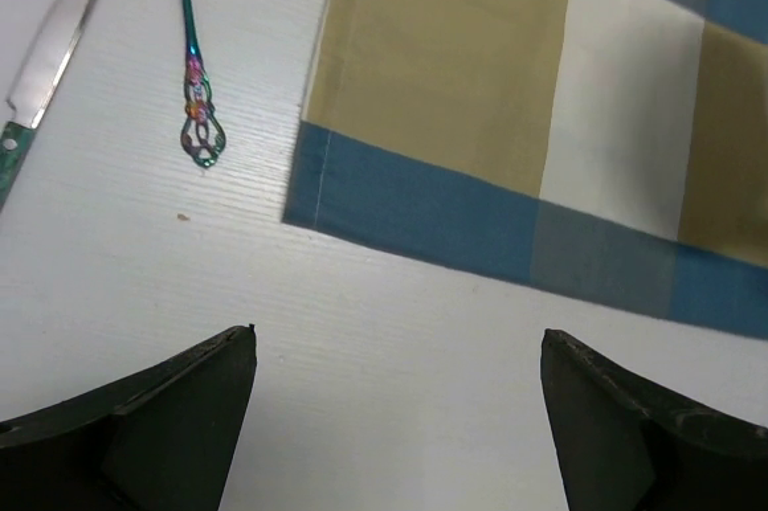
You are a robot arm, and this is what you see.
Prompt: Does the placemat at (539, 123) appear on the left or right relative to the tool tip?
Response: From the hand's current position, the placemat at (539, 123) is to the right.

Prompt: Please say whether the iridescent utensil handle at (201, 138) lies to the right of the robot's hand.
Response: No.

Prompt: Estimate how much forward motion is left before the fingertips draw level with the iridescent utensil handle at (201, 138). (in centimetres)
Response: Projected onto the approach axis, the distance from the fingertips to the iridescent utensil handle at (201, 138) comes to 18.5 centimetres.

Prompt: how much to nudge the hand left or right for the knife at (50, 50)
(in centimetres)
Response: With respect to the gripper tips, the lateral displacement of the knife at (50, 50) is 20.0 centimetres left.

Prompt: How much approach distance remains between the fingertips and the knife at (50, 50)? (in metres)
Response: The forward distance from the fingertips along the gripper's pointing direction to the knife at (50, 50) is 0.201 metres.

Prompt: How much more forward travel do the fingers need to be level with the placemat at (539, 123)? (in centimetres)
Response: Projected onto the approach axis, the distance from the fingertips to the placemat at (539, 123) comes to 25.8 centimetres.

